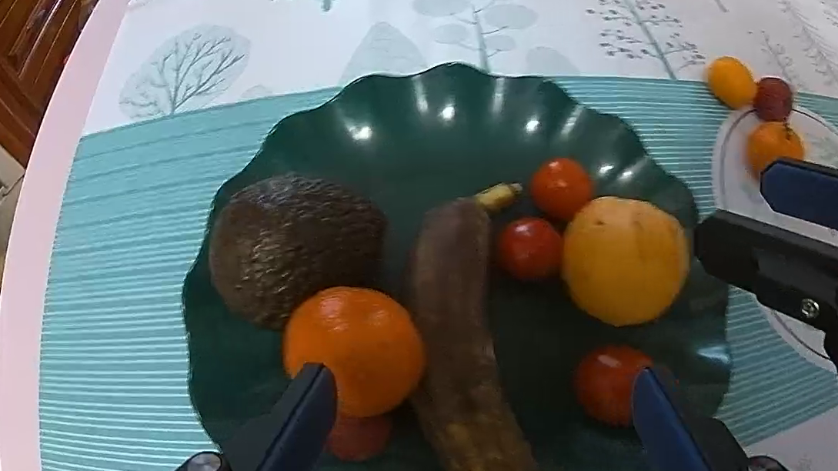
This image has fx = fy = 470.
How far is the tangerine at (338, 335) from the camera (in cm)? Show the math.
Physical size ~ 4.6 cm
Opposite edges: (298, 306), (413, 389)
Size in the image = sqrt((413 - 298)**2 + (389 - 306)**2) = 142 px
Depth = focal length * physical size / size in the image = 470 * 4.6 / 142 = 15.2 cm
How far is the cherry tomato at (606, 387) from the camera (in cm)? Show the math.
Physical size ~ 3.1 cm
Opposite edges: (595, 419), (621, 346)
Size in the image = sqrt((621 - 595)**2 + (419 - 346)**2) = 77 px
Depth = focal length * physical size / size in the image = 470 * 3.1 / 77 = 18.9 cm
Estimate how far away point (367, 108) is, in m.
0.225
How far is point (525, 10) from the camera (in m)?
0.297
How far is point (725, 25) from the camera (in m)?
0.325
